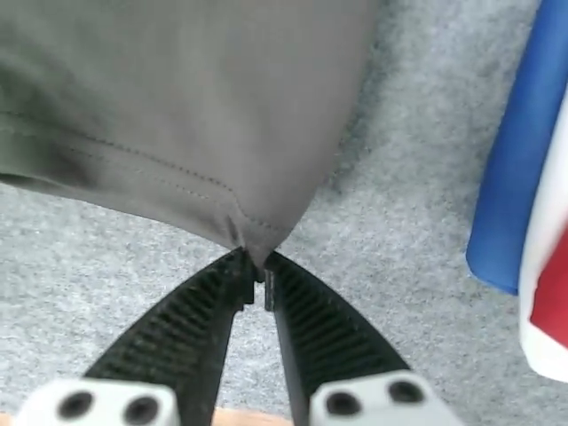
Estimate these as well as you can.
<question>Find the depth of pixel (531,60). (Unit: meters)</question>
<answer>About 0.110 m.</answer>
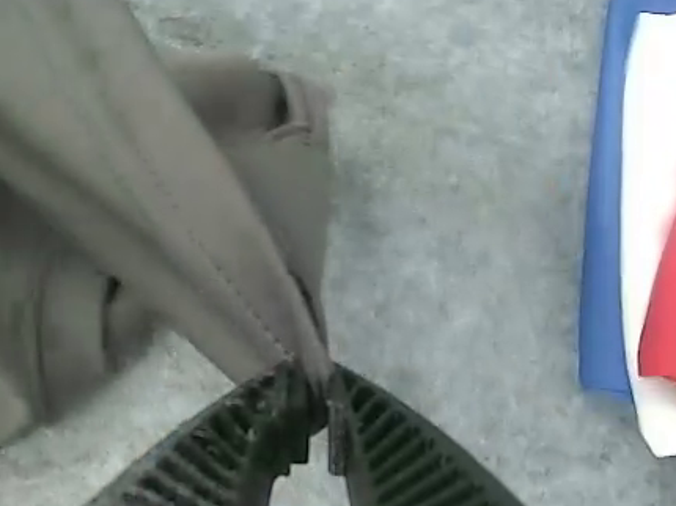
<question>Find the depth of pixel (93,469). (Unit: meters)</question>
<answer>About 0.247 m.</answer>
